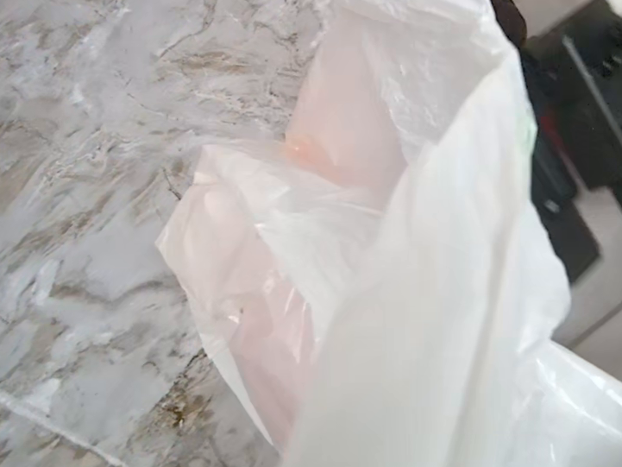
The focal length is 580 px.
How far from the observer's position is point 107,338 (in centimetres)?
36.7

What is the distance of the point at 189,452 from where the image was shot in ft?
1.038

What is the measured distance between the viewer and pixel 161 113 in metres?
0.466

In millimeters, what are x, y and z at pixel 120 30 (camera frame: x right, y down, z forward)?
(-157, -164, 537)

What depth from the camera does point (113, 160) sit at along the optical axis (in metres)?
0.448

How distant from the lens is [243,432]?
314mm

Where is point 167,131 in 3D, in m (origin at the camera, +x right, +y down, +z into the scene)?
(-0.099, -0.070, 0.453)

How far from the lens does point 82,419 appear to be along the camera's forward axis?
0.343 metres

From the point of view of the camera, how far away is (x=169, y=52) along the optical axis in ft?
1.662

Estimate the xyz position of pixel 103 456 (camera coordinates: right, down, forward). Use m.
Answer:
(-0.100, 0.105, 0.328)

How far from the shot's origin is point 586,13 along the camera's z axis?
0.155 m

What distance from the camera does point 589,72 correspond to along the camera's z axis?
15.0 centimetres
